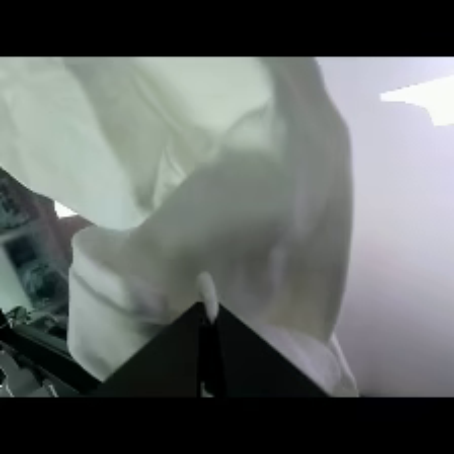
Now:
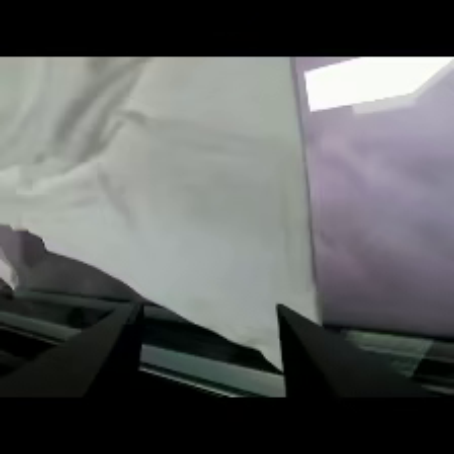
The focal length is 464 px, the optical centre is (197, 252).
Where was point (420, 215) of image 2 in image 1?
out of view
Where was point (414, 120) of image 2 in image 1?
out of view
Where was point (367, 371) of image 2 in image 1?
on the gripper
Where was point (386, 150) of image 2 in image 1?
out of view
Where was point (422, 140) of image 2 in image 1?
out of view
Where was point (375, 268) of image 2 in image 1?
out of view
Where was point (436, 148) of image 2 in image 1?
out of view
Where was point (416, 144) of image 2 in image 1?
out of view
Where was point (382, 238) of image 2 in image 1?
out of view
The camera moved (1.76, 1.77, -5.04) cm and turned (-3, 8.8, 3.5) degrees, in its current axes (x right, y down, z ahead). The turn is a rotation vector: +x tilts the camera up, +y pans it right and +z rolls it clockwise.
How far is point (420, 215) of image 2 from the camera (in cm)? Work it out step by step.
Match in image 1: out of view, so can't triangulate
Estimated depth ≈ 19.8 cm
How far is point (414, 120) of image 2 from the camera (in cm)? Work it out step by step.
Match in image 1: out of view, so can't triangulate
Estimated depth ≈ 18.2 cm
